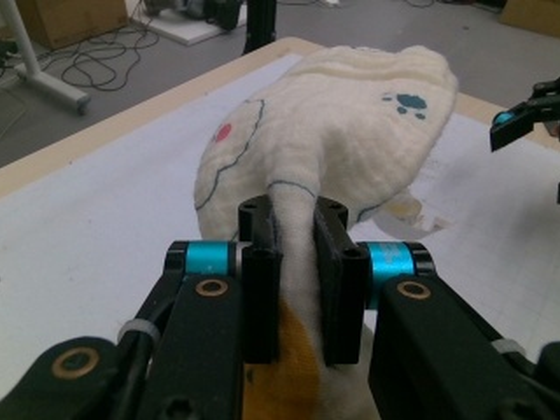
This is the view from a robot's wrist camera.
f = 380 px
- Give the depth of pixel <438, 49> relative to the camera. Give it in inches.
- 90.6 inches.
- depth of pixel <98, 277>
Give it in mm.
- 292 millimeters.
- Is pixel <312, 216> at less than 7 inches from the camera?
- Yes.
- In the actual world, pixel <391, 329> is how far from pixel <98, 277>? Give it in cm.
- 28.0 centimeters.
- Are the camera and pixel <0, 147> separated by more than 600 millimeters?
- Yes.
